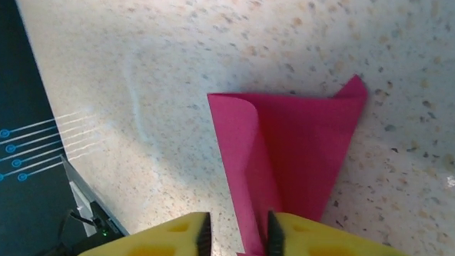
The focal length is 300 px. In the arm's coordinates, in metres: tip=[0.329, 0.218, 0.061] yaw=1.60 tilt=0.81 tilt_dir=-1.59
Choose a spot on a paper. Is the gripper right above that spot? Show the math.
Paper: at (284, 143)
Where the gripper would land: (328, 163)
Error right in the picture: about -0.021 m
Error up in the picture: about 0.002 m
Picture right, in the arm's axes = (cos(yaw), sin(yaw)) = (cos(1.60), sin(1.60)) = (-0.029, 1.000)
Picture up, in the arm's axes = (-sin(yaw), cos(yaw)) = (-1.000, -0.029)
Move = error right * picture right + error up * picture up = -0.021 * (-0.029, 1.000) + 0.002 * (-1.000, -0.029) = (-0.001, -0.021) m
New position = tip + move = (0.329, 0.218) + (-0.001, -0.021) = (0.328, 0.197) m
Distance to move = sqrt((-0.001)^2 + (-0.021)^2) = 0.021 m
Lined up (within 0.02 m)? 0.021 >= 0.02, so no
